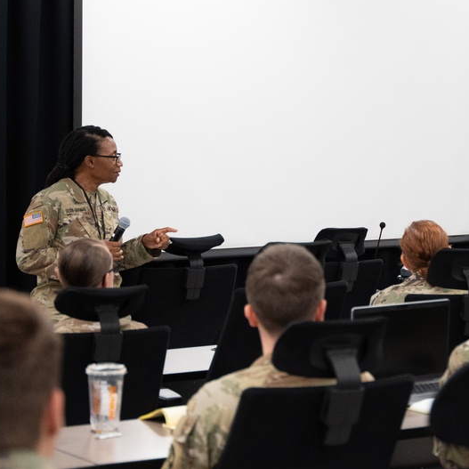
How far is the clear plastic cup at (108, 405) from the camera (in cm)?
324.0
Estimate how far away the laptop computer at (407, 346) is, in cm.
367.6
